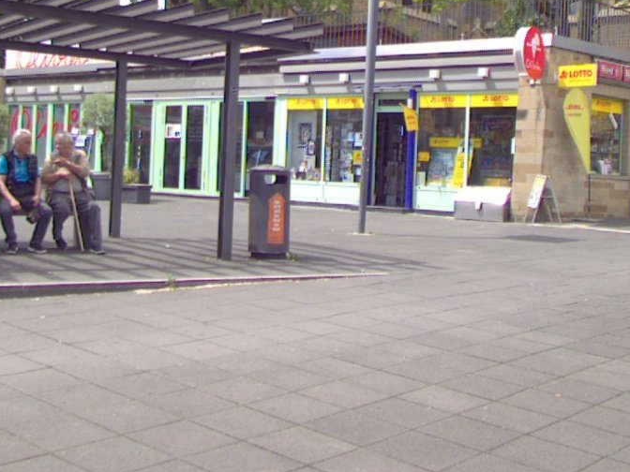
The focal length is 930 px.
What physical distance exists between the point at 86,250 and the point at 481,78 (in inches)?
471

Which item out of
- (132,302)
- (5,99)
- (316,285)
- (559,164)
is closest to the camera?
(132,302)

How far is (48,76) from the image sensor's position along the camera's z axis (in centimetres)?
2877

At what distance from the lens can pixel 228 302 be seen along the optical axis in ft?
25.2

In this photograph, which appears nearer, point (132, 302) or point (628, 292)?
point (132, 302)

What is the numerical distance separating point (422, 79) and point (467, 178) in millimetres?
2388

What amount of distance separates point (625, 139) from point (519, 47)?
4.53m

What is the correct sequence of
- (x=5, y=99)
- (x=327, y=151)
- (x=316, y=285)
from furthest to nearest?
(x=5, y=99), (x=327, y=151), (x=316, y=285)

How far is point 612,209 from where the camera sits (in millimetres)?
20666

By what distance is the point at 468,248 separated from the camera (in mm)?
13111

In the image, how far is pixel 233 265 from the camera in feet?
30.9

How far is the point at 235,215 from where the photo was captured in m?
10.4

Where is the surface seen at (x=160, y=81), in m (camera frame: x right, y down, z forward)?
(-4.30, -4.16, 25.50)

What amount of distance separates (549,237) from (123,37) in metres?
7.59

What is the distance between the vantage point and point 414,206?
2090cm

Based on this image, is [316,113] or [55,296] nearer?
[55,296]

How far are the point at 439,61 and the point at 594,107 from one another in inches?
132

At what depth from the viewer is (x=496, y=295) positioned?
870cm

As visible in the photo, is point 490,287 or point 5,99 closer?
point 490,287

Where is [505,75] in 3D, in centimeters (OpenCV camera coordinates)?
(395, -325, 1964)

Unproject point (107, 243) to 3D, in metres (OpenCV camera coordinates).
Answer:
(-2.52, 0.09, 11.18)

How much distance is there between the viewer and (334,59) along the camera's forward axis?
72.5 feet

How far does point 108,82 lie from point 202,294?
791 inches
